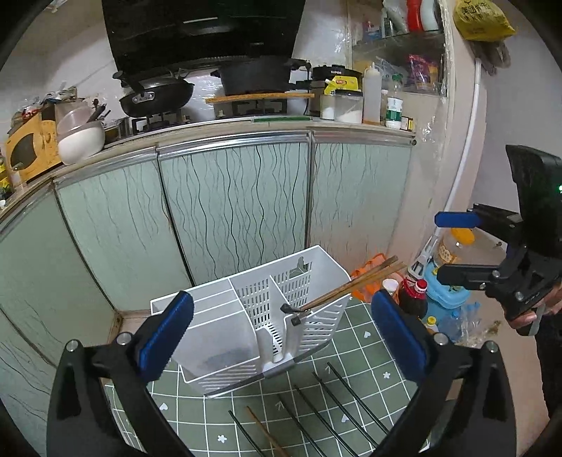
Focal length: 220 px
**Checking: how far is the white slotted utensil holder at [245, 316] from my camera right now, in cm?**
21.7 centimeters

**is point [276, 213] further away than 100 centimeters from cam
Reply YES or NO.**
NO

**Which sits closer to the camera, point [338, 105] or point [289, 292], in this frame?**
point [289, 292]

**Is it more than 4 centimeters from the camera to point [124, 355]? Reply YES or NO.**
YES

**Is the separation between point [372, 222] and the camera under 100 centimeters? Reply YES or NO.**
YES

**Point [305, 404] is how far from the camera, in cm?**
26.4 centimeters

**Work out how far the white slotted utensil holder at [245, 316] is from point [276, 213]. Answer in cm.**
52.2 centimeters

